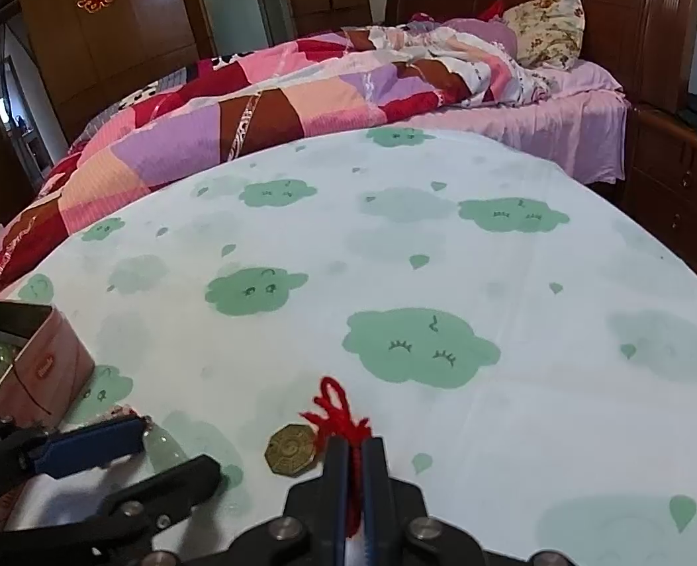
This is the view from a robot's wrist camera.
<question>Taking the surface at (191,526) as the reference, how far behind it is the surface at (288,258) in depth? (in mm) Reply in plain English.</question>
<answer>About 125 mm further away.</answer>
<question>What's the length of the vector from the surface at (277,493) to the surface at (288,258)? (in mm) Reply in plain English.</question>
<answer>~150 mm</answer>
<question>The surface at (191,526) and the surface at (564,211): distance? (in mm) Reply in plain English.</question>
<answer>It's about 271 mm.</answer>
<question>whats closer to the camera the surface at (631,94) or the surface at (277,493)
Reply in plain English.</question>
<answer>The surface at (277,493).</answer>
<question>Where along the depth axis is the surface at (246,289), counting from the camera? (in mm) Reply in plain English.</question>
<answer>Somewhere near 236 mm.</answer>
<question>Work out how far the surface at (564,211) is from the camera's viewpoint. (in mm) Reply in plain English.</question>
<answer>Around 238 mm.</answer>
